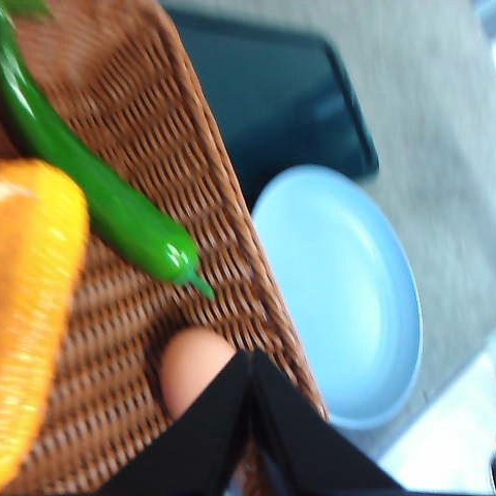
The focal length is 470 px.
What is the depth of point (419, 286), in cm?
48.7
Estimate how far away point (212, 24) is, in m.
0.388
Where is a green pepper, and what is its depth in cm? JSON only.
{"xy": [99, 186], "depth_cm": 24.4}
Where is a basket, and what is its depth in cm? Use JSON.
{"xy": [155, 135], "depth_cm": 28.1}
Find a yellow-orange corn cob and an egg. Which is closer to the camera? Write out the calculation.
Yellow-orange corn cob: pixel (10, 311), depth ≈ 18.1 cm
Egg: pixel (189, 364), depth ≈ 24.4 cm
Depths: 18.1 < 24.4
Answer: yellow-orange corn cob
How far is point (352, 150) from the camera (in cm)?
47.4
